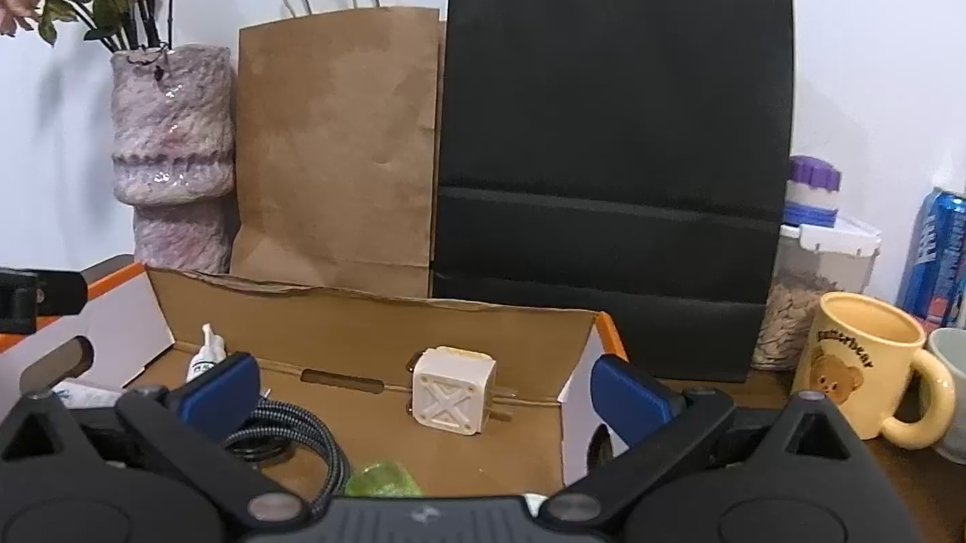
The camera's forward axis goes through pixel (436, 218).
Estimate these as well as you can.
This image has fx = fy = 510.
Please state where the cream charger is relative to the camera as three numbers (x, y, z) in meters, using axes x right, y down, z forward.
0.013, 0.085, 0.273
